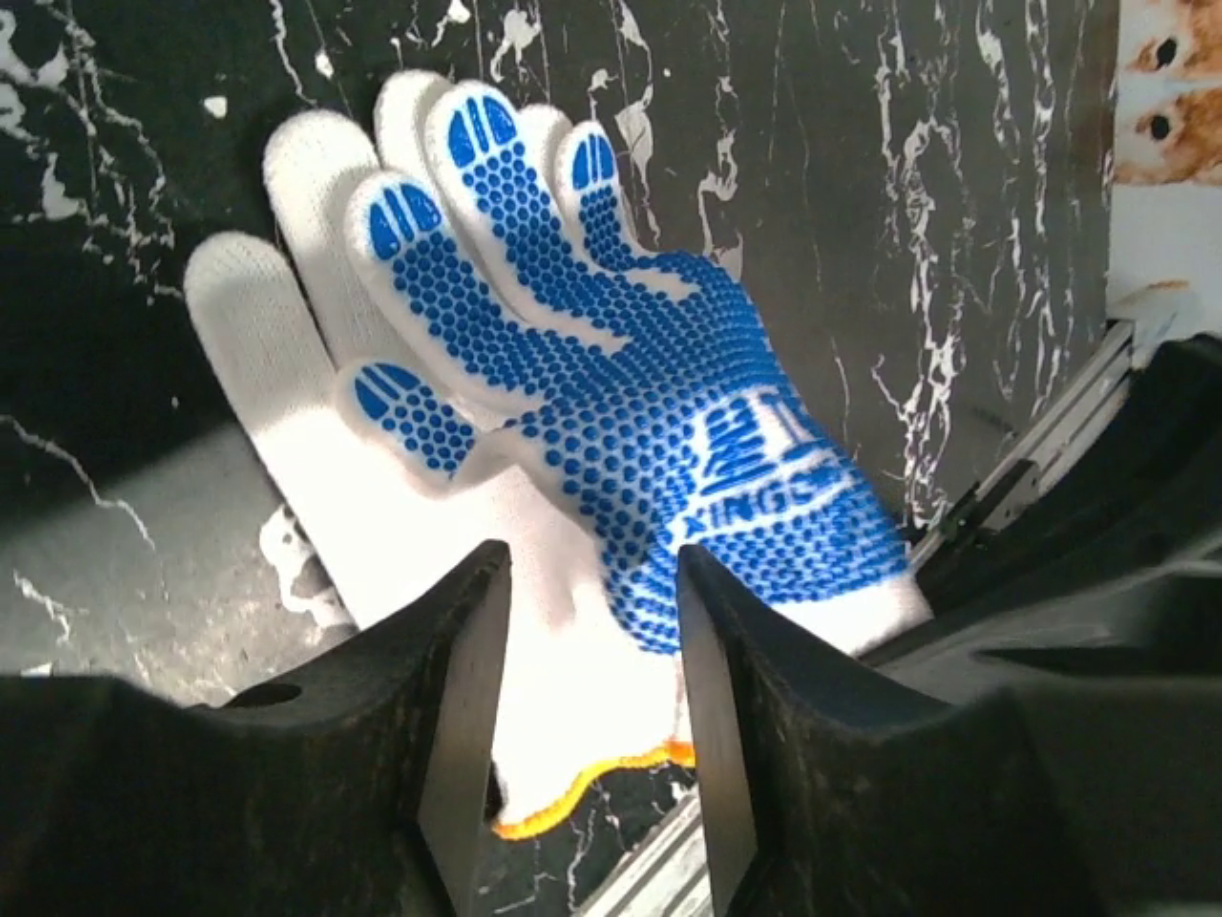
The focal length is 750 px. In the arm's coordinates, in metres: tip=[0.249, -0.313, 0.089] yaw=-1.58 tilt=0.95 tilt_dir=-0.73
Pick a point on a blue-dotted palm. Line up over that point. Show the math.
Blue-dotted palm: pixel (631, 367)
Spot straight below the gripper: (417, 494)
Offset right in the picture ~ 0.032 m
Offset up in the picture ~ 0.034 m
Picture right, in the arm's axes = (cos(yaw), sin(yaw)) = (cos(-1.58), sin(-1.58)) = (-0.009, -1.000)
Picture up, in the arm's axes = (-sin(yaw), cos(yaw)) = (1.000, -0.009)
Move = offset right * picture right + offset up * picture up = 0.032 * (-0.009, -1.000) + 0.034 * (1.000, -0.009) = (0.034, -0.032) m
Target = tip + move = (0.249, -0.313) + (0.034, -0.032) = (0.283, -0.345) m
Length of the move = sqrt(0.034**2 + (-0.032)**2) = 0.047 m
Lined up before moving (within 0.02 m)? 0.047 >= 0.02, so no
